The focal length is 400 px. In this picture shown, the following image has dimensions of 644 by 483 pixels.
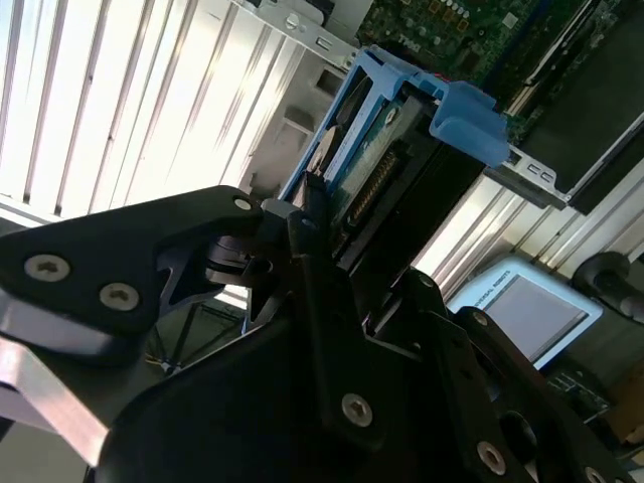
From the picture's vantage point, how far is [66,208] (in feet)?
1.759

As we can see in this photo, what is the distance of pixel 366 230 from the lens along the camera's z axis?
123 mm

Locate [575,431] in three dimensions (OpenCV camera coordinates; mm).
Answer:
(57, 43, 88)

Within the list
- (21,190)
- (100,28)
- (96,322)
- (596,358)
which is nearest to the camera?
(96,322)

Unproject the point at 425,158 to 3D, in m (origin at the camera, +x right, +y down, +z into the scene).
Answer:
(0.029, -0.023, 0.111)

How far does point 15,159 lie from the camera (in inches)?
19.67

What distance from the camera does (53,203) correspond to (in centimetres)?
53.0

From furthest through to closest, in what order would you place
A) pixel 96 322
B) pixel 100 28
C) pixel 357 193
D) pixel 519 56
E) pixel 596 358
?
1. pixel 596 358
2. pixel 100 28
3. pixel 519 56
4. pixel 357 193
5. pixel 96 322

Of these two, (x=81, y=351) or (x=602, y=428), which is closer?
(x=81, y=351)

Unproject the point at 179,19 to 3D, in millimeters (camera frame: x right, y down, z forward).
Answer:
(-151, -238, 427)

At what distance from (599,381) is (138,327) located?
2397mm

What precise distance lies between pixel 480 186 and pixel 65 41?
52.6 cm

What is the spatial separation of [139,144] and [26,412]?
0.479m

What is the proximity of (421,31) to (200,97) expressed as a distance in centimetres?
25.7

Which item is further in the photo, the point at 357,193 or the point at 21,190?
the point at 21,190

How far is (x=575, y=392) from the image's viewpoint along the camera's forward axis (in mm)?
1829

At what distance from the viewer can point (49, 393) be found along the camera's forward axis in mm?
62

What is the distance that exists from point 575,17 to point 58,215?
2.095ft

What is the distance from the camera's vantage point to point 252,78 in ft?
1.504

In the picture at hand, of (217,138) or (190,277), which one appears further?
(217,138)

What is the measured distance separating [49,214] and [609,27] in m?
0.713

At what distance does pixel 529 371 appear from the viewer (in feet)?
0.342

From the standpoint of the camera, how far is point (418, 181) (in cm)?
11.4
